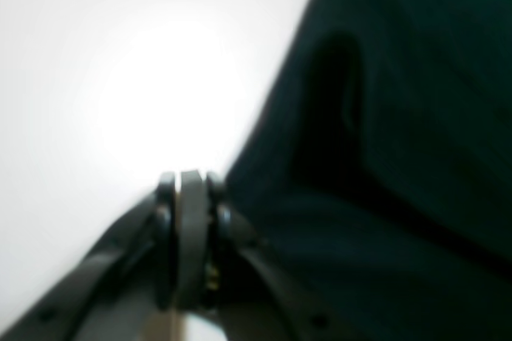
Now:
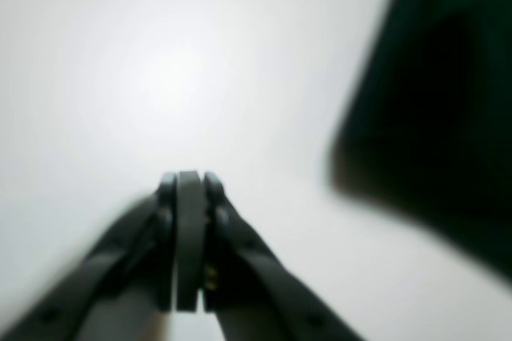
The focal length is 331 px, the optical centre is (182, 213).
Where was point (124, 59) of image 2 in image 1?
[126, 157]
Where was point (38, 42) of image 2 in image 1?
[37, 146]
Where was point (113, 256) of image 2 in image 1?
on the gripper
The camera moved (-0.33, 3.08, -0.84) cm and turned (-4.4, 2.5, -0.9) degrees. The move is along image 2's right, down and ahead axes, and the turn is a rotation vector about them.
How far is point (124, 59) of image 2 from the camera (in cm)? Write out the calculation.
Same point in image 1: (126, 157)
Lens distortion: small
With the camera's turn undone = (126, 157) rotated by (4.4, -2.5, 0.9) degrees = (111, 129)
Parallax in y = 129 - 59 = 70 px
Pixels from centre = 129 - 213 = -84 px
Depth = (focal length * move down - pixels from centre * move ahead) / parallax = (331 * 3.08 - (-84) * (-0.84)) / 70 = (1019.48 - 70.56) / 70 = 948.92 / 70 = 13.6 cm
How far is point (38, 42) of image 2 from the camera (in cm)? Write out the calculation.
Same point in image 1: (37, 146)
Lens distortion: small
With the camera's turn undone = (37, 146) rotated by (4.4, -2.5, 0.9) degrees = (18, 115)
Parallax in y = 115 - 42 = 73 px
Pixels from centre = 115 - 213 = -98 px
Depth = (focal length * move down - pixels from centre * move ahead) / parallax = (331 * 3.08 - (-98) * (-0.84)) / 73 = (1019.48 - 82.32) / 73 = 937.16 / 73 = 12.8 cm
